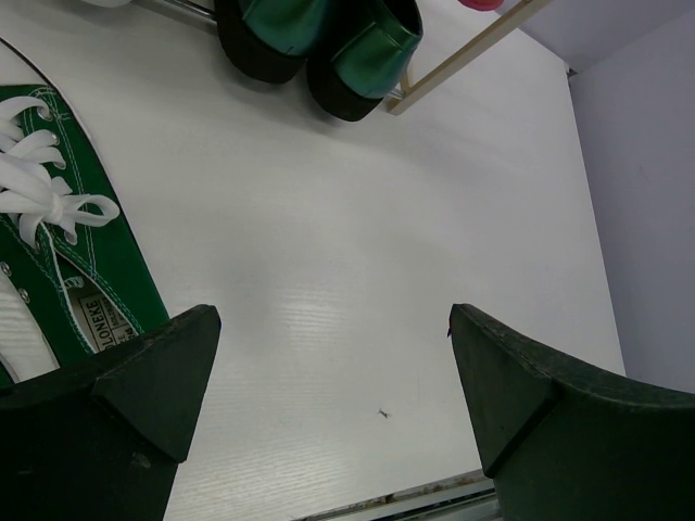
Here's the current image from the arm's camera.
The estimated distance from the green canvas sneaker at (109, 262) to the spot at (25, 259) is 4 cm.
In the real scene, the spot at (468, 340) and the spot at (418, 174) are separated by 40 cm, point to point.
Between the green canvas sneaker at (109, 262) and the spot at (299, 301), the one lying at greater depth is the spot at (299, 301).
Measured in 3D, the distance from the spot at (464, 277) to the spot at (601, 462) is 46 cm.
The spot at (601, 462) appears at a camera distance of 6 cm.
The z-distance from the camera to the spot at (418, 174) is 51 cm.
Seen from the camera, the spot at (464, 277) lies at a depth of 52 cm.
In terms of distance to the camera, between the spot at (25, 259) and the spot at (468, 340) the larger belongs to the spot at (25, 259).
